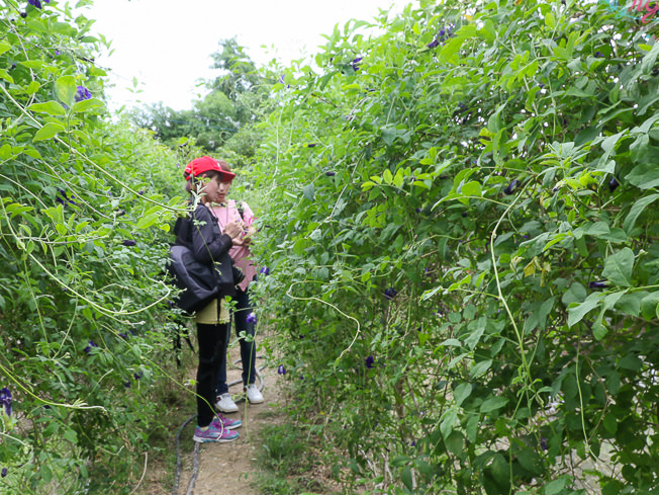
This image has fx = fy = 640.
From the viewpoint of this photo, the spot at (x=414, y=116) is 1.65 meters away.
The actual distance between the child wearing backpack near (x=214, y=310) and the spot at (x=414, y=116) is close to 2.00 meters.
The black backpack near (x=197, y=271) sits 3.29 meters from the camera.
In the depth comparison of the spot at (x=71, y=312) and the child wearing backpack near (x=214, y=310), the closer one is the spot at (x=71, y=312).
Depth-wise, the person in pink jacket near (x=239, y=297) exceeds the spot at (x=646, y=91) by 2.51 meters.
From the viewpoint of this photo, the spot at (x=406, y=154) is 1.71 meters away.
